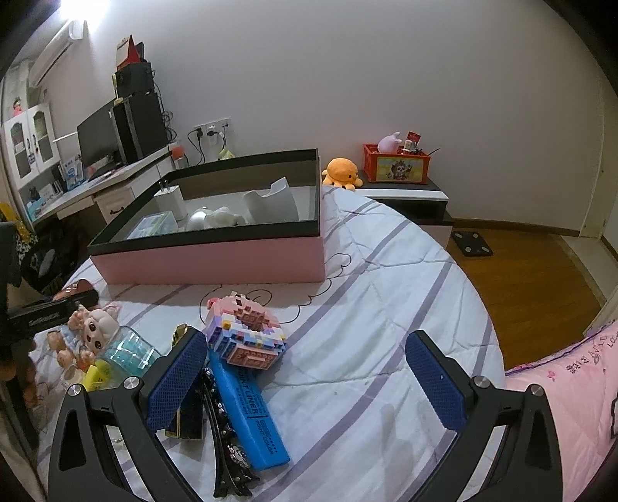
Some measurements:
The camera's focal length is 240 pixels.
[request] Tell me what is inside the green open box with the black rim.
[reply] The box is pink, not green; it holds some white items.
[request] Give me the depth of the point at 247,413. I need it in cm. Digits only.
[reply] 10.7
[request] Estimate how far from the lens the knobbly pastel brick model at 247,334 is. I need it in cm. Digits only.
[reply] 12.8
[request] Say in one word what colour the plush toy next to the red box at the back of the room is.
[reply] Orange
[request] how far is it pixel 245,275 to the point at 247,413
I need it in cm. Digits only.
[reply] 11.9
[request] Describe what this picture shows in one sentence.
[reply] A gripper reaches over a bed with a striped white cover, where small items lie near a pink and black open box, with a desk and a plain wall behind.
